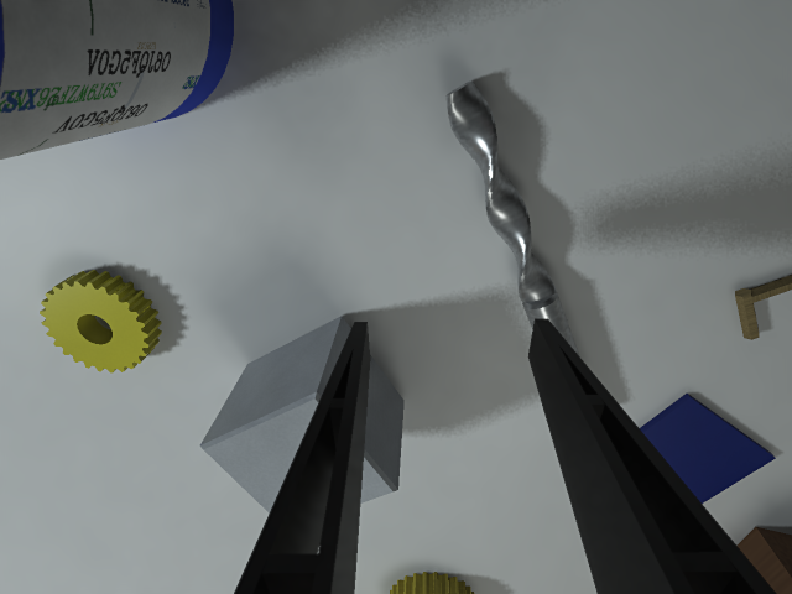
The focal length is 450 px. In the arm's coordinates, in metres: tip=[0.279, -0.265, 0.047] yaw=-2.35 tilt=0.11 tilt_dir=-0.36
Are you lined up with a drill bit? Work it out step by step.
Drill bit: at (505, 206)
Going straight down, the gripper lands at: (443, 263)
Offset right in the picture ~ 0.017 m
Offset up in the picture ~ 0.021 m
Picture right, in the arm's axes = (cos(yaw), sin(yaw)) = (cos(-2.35), sin(-2.35)) = (-0.703, -0.711)
Picture up, in the arm's axes = (-sin(yaw), cos(yaw)) = (0.711, -0.703)
Move = offset right * picture right + offset up * picture up = 0.017 * (-0.703, -0.711) + 0.021 * (0.711, -0.703) = (0.003, -0.027) m
New position = tip + move = (0.279, -0.265) + (0.003, -0.027) = (0.282, -0.292) m
Distance to move = sqrt(0.003**2 + (-0.027)**2) = 0.027 m
Lined up (within 0.02 m)? 0.027 >= 0.02, so no
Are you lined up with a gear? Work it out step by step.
Gear: at (89, 333)
Going straight down, the gripper lands at: (443, 263)
Offset right in the picture ~ -0.125 m
Offset up in the picture ~ -0.024 m
Picture right, in the arm's axes = (cos(yaw), sin(yaw)) = (cos(-2.35), sin(-2.35)) = (-0.703, -0.711)
Picture up, in the arm's axes = (-sin(yaw), cos(yaw)) = (0.711, -0.703)
Move = offset right * picture right + offset up * picture up = -0.125 * (-0.703, -0.711) + (-0.024) * (0.711, -0.703) = (0.071, 0.106) m
New position = tip + move = (0.279, -0.265) + (0.071, 0.106) = (0.350, -0.159) m
Distance to move = sqrt(0.071**2 + 0.106**2) = 0.128 m
Lined up (within 0.02 m)? 0.128 >= 0.02, so no
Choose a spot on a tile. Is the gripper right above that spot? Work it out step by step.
Tile: at (703, 447)
Going straight down, the gripper lands at: (443, 263)
Offset right in the picture ~ 0.101 m
Offset up in the picture ~ -0.076 m
Picture right, in the arm's axes = (cos(yaw), sin(yaw)) = (cos(-2.35), sin(-2.35)) = (-0.703, -0.711)
Picture up, in the arm's axes = (-sin(yaw), cos(yaw)) = (0.711, -0.703)
Move = offset right * picture right + offset up * picture up = 0.101 * (-0.703, -0.711) + (-0.076) * (0.711, -0.703) = (-0.125, -0.018) m
New position = tip + move = (0.279, -0.265) + (-0.125, -0.018) = (0.154, -0.283) m
Distance to move = sqrt((-0.125)**2 + (-0.018)**2) = 0.126 m
Lined up (within 0.02 m)? 0.126 >= 0.02, so no
